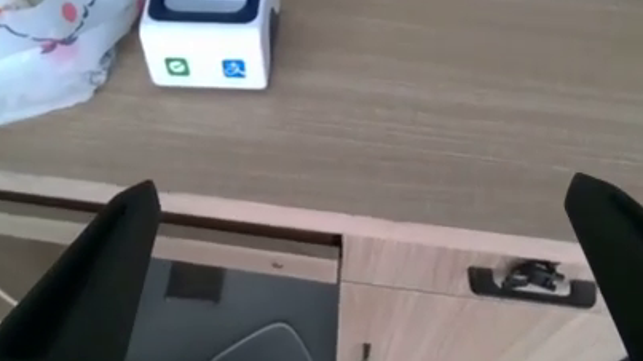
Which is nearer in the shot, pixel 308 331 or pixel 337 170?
pixel 337 170

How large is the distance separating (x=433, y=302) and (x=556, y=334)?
154mm

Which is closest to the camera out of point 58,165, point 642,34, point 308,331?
point 58,165

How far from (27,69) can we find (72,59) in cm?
3.2

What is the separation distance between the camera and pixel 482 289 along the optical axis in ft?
1.46

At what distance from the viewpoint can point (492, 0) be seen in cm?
51.0

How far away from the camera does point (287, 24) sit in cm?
48.5

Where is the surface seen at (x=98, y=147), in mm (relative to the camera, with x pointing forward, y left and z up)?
(403, 173, 25)

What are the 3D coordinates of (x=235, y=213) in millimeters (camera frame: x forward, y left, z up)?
(391, 65, -25)

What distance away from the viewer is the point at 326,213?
0.38 metres

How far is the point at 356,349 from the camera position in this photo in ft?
2.35

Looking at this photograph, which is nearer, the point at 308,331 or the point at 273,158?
the point at 273,158

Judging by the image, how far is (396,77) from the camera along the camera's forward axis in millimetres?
450

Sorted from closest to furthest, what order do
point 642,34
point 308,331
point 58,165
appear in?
point 58,165 → point 642,34 → point 308,331

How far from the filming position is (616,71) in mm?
461

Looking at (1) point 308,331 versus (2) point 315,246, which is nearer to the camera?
(2) point 315,246

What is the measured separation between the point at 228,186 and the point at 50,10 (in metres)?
0.19

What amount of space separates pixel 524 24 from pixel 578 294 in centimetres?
25.0

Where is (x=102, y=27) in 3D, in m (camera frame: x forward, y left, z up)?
(0.423, 0.174, 0.121)

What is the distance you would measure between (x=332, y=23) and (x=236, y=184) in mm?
192

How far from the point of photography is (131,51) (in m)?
0.46

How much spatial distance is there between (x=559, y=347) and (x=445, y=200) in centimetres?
33.7

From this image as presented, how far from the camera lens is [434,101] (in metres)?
0.44
